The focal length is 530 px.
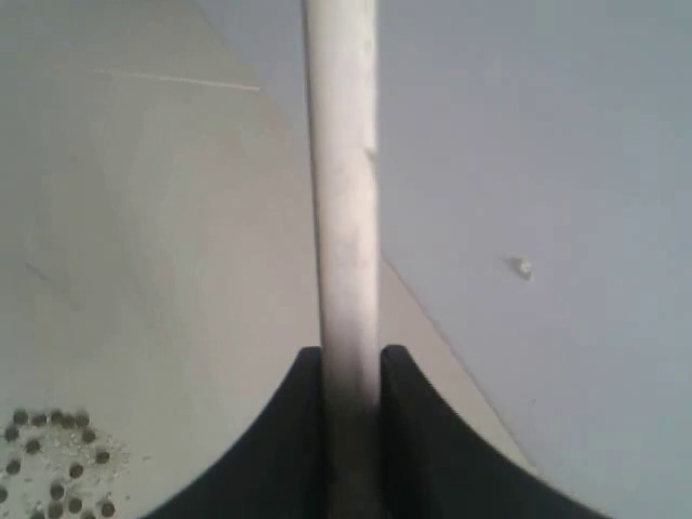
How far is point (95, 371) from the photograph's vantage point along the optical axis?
0.398 meters

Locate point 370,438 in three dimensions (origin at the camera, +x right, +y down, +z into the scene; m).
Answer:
(0.005, 0.035, 0.095)

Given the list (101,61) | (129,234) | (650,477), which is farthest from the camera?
(101,61)

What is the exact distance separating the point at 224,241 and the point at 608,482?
40.9 centimetres

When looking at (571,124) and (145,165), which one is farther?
(145,165)

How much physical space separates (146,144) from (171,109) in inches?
4.05

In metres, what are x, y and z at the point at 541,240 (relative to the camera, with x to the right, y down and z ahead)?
(0.171, 0.001, 0.466)

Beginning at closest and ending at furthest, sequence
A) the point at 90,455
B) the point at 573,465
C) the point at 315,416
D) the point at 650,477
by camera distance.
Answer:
the point at 315,416, the point at 90,455, the point at 650,477, the point at 573,465

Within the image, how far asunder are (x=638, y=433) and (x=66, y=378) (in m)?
0.423

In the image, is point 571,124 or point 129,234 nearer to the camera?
point 571,124

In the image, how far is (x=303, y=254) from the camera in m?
0.593

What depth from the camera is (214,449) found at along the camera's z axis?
1.268ft

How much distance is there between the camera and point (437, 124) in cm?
55.6

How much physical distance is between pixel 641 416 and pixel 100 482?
383 mm

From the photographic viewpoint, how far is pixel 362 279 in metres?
0.087

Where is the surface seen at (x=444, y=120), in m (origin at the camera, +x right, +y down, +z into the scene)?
(0.103, -0.121, 0.547)

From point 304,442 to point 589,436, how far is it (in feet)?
1.423

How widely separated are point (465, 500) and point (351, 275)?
0.036 m

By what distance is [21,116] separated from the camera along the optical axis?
602 mm

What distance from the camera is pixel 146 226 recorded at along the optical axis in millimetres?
538

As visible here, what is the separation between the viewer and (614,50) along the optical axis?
404mm

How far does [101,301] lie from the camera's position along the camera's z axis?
1.472 feet
